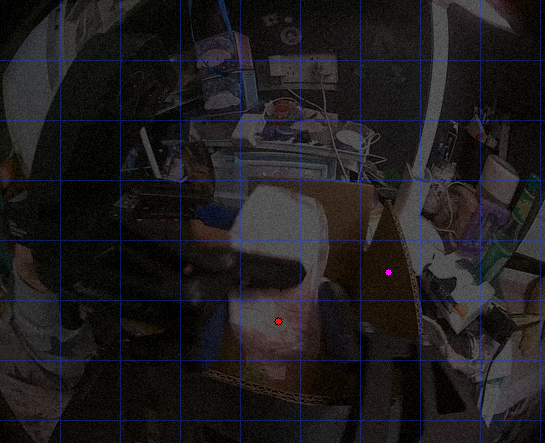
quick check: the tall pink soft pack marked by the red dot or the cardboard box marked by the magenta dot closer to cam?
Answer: The tall pink soft pack
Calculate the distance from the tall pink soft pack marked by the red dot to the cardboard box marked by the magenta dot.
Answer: 9.2 cm
